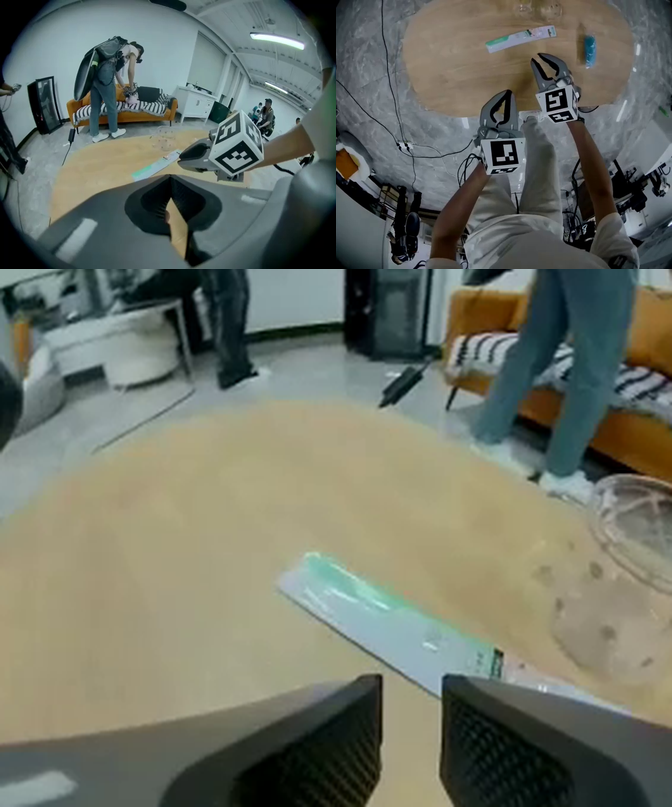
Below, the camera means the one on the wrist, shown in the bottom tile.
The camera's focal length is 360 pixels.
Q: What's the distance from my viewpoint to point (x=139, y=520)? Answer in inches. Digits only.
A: 12
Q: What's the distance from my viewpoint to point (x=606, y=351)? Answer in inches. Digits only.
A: 26
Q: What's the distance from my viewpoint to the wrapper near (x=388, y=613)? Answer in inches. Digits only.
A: 9
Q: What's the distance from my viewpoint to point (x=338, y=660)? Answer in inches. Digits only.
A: 8
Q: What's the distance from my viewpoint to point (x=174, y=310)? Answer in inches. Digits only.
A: 78
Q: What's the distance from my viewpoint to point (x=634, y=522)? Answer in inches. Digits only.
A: 7
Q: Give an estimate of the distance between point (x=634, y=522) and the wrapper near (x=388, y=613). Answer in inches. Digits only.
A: 6
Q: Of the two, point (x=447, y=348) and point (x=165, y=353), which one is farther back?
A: point (x=165, y=353)
